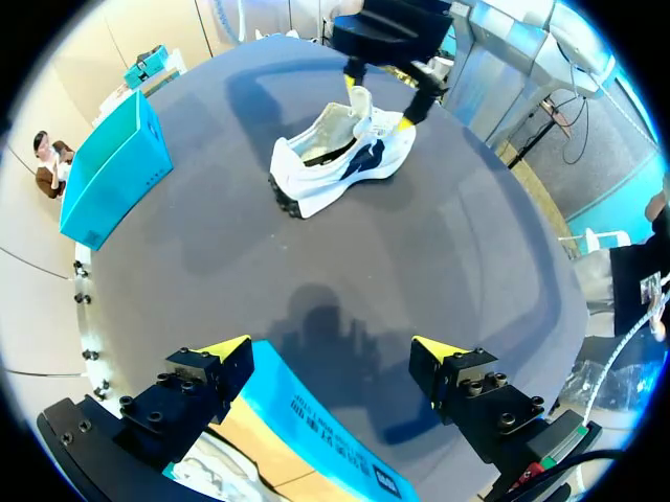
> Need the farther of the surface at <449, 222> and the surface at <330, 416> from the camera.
the surface at <449, 222>
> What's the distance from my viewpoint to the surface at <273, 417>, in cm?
roughly 14.5 cm
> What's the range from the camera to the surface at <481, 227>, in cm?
roughly 34.4 cm
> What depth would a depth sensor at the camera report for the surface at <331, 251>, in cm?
roughly 32.2 cm
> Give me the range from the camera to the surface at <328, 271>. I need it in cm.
roughly 31.3 cm
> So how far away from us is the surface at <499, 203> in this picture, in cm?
roughly 36.3 cm
